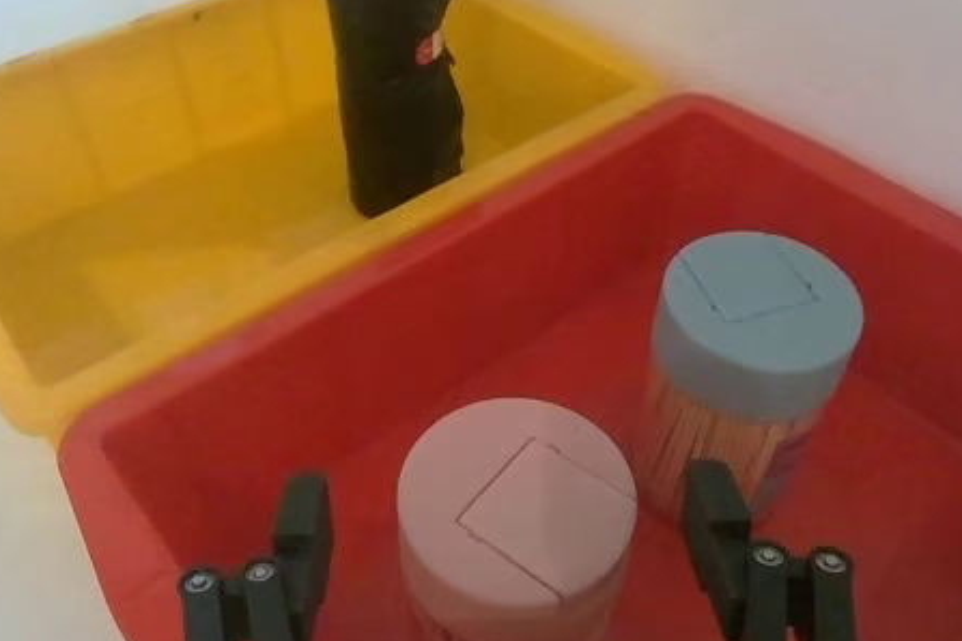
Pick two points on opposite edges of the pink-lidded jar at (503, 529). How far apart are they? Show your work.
Physical span ≈ 4.7 cm
Edge pixels: (399, 529), (633, 529)
Span in the image = 633 - 399 = 234 px
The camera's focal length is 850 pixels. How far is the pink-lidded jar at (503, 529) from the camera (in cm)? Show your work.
Distance = focal length · physical span / span in the image = 850 · 4.7 / 234 = 17.1 cm
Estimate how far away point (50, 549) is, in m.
0.256
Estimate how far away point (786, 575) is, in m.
0.144
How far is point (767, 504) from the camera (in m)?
0.249
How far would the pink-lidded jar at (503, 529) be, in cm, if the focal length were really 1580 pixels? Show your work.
Distance = focal length · physical span / span in the image = 1580 · 4.7 / 234 = 31.7 cm
